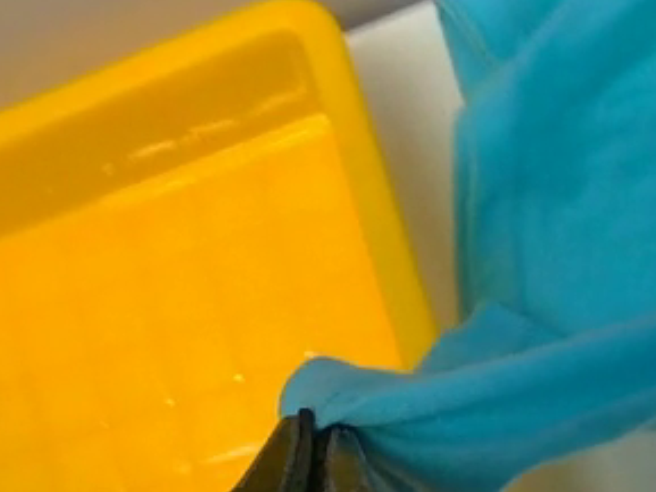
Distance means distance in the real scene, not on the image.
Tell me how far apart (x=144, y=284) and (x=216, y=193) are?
4.2 centimetres

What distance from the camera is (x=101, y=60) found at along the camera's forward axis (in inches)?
12.00

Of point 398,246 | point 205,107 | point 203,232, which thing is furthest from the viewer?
point 203,232

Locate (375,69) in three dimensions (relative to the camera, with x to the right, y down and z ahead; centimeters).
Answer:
(1.7, -6.2, 32.3)

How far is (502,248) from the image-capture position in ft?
0.98

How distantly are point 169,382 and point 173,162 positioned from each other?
3.08 inches

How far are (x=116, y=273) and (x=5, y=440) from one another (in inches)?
2.95

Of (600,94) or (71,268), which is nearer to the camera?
(600,94)

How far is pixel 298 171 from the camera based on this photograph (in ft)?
1.04

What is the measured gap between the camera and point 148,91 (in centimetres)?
28.3

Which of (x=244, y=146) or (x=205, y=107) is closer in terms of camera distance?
(x=205, y=107)

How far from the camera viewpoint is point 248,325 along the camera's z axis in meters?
0.31

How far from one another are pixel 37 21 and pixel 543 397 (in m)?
0.20

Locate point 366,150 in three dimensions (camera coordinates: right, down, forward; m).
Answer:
(0.011, -0.027, 0.261)

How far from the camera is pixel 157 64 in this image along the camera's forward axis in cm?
27.9

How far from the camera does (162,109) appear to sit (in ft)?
0.96

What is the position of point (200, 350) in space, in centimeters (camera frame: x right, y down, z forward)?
(-4.5, 3.7, 31.4)

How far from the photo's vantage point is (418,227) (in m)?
0.31

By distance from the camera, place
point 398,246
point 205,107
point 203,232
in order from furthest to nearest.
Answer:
point 203,232, point 205,107, point 398,246

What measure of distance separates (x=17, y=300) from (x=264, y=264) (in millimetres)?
97

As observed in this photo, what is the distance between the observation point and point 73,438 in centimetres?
31.9

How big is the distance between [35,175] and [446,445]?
214 millimetres

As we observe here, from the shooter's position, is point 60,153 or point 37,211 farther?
point 37,211
